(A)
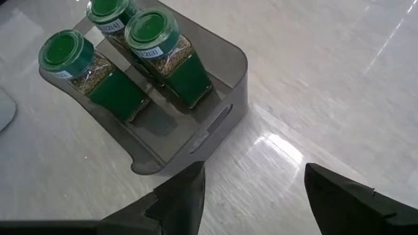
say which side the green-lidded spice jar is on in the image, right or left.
Left

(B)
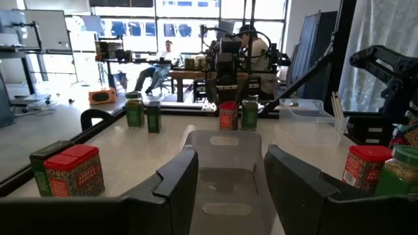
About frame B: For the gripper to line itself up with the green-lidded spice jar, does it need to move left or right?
Right

